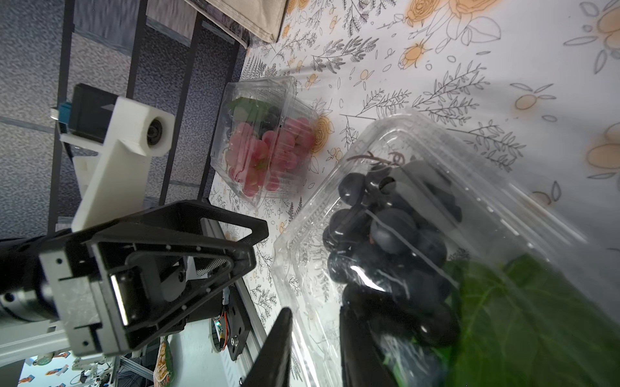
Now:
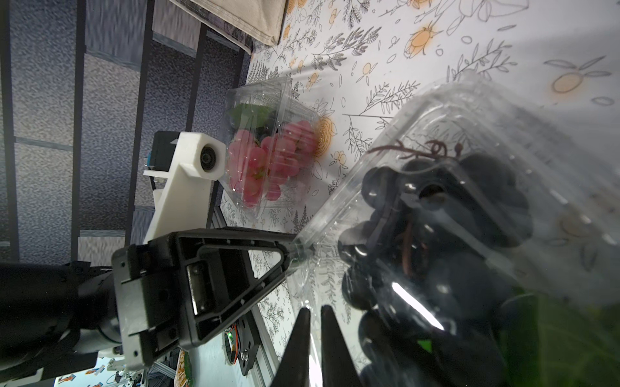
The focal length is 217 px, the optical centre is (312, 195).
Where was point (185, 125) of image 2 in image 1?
[176, 114]
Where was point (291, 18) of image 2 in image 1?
[291, 18]
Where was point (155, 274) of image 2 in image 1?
moved
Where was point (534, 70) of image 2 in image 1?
[502, 89]
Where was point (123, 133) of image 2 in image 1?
hidden
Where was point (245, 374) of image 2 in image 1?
[234, 359]
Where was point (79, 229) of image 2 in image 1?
[58, 216]
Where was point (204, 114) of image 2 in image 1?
[195, 104]
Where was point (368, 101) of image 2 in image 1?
[364, 104]
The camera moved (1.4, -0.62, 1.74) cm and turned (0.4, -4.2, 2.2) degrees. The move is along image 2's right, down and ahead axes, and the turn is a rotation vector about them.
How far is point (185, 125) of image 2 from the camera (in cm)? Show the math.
Same point in image 1: (176, 114)
Lens distortion: small
Corrected for the turn = (176, 114) rotated by (-0.4, 4.2, -2.2) degrees = (195, 124)
Disparity in x = 195 − 185 = 10 px
Pixels from centre = 195 − 312 = -117 px
Depth = (focal length × move right − pixels from centre × move ahead) ÷ disparity = (217 × 1.4 − (-117) × 1.74) ÷ 10 = (303.8 − (-203.58)) ÷ 10 = 507.38 ÷ 10 = 50.7 cm
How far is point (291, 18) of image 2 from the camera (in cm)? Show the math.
Same point in image 1: (291, 18)
Lens distortion: small, but non-square pixels can throw off triangulation
Depth ≈ 33.2 cm
